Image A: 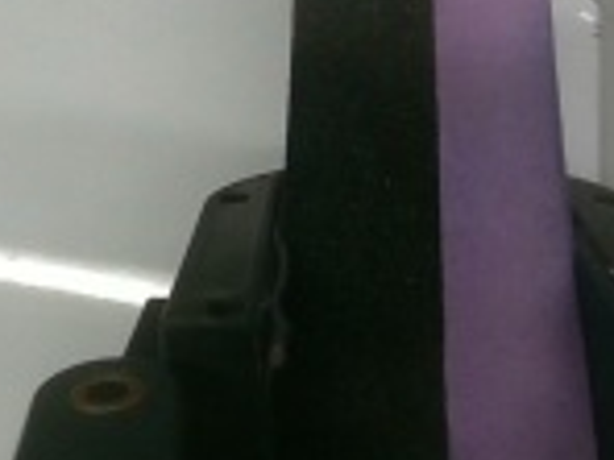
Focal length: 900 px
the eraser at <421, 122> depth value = 10 centimeters
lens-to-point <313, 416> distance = 8 centimeters
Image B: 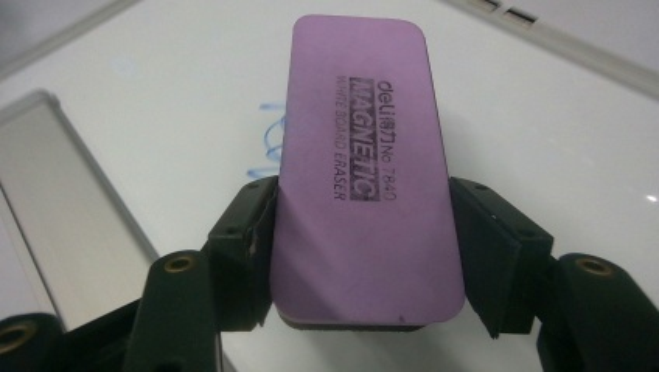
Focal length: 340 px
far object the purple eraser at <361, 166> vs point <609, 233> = point <609, 233>
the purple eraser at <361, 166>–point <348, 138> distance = 1 centimeter
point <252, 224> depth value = 7 centimeters
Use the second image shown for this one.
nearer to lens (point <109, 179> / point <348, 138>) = point <348, 138>
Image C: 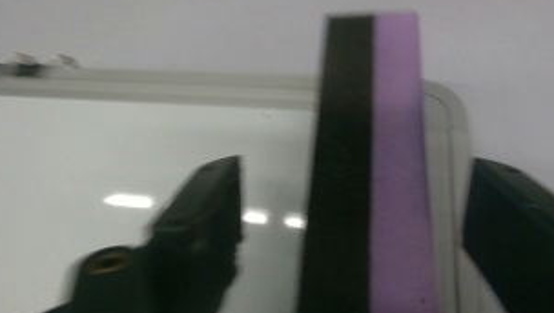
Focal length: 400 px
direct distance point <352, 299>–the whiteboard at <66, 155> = 14 centimeters
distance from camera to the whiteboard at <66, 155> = 17 centimeters
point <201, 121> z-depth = 17 centimeters
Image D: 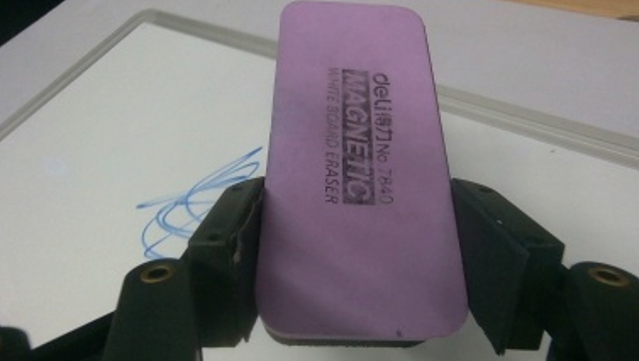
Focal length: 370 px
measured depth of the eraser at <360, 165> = 10 centimeters
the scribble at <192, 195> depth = 22 centimeters
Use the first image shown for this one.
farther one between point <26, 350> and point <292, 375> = point <26, 350>
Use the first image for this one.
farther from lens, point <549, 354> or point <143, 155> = point <143, 155>
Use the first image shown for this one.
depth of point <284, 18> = 19 centimeters
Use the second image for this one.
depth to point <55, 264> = 16 centimeters
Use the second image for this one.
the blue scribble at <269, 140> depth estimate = 19 centimeters
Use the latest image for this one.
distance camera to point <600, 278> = 6 centimeters
